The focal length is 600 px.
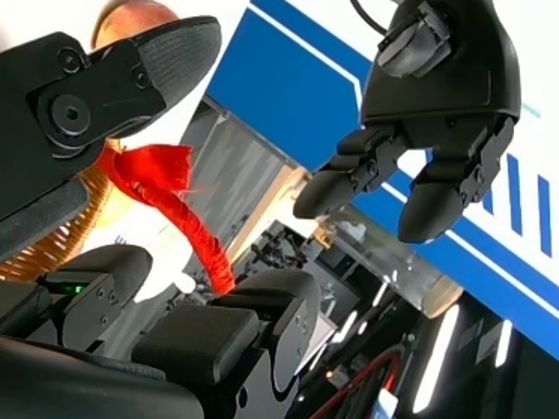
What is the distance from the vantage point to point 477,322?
4.44 m

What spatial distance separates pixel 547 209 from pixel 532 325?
0.862ft

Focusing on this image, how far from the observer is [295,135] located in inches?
46.06

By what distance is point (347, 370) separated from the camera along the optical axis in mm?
5157

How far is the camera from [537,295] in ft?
3.52

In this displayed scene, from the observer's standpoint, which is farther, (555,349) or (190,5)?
(555,349)

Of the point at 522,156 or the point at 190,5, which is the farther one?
the point at 522,156

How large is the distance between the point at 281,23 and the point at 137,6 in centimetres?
68.1

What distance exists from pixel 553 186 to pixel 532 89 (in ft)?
0.53

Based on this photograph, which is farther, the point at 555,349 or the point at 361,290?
the point at 361,290

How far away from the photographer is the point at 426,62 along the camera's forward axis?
353 millimetres

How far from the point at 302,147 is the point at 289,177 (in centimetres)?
11.1

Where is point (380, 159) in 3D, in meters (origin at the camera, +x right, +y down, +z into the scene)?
(0.062, -0.031, 0.385)

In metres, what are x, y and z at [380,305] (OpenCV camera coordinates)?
(0.839, 0.813, 5.080)

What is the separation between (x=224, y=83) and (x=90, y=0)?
80.5 cm

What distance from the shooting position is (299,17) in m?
1.04

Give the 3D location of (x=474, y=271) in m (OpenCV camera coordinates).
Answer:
(0.349, 0.113, 1.117)

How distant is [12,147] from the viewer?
0.267ft

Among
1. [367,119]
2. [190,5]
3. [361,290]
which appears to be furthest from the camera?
[361,290]

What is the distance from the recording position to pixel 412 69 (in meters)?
0.34

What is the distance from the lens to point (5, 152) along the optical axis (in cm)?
8.0

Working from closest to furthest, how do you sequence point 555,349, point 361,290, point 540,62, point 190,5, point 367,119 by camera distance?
point 367,119, point 190,5, point 540,62, point 555,349, point 361,290
